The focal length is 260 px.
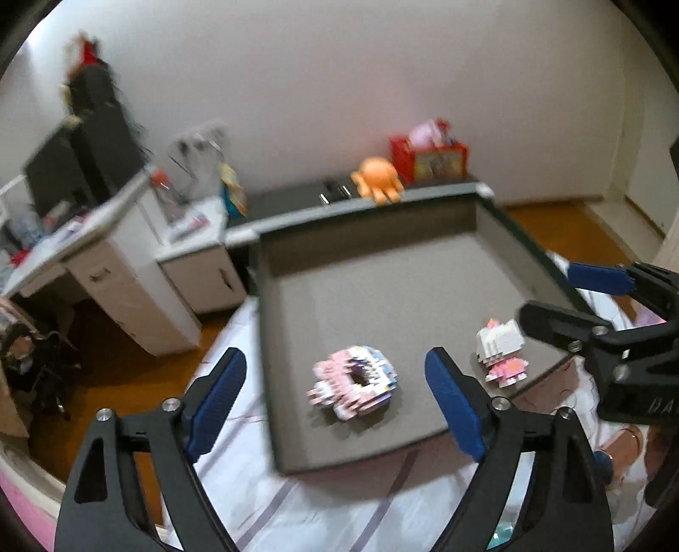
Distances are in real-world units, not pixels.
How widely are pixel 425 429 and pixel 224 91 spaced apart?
3.919 ft

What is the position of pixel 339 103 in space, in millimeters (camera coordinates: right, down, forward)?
(26, -757, 941)

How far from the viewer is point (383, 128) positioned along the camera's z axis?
1057 millimetres

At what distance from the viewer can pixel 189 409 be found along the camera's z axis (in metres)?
0.066

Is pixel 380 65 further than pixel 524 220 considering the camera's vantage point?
No

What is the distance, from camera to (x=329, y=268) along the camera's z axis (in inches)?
11.83

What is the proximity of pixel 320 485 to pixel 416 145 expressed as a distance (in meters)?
1.183

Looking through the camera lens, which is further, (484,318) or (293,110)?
(293,110)

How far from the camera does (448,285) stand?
0.262 meters

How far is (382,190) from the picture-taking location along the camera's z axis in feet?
3.186

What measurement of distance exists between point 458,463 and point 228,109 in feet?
4.020

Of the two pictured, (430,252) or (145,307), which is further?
(145,307)

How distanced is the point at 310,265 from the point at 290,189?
3.082 feet

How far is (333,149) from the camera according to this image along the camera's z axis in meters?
1.093

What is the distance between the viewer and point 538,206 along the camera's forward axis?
5.091 feet

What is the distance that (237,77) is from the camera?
2.512 ft

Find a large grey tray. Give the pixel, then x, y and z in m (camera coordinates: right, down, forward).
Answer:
[382, 271], at (0.054, -0.009, 0.288)

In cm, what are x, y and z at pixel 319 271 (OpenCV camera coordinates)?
(-1.6, -0.9, 29.7)
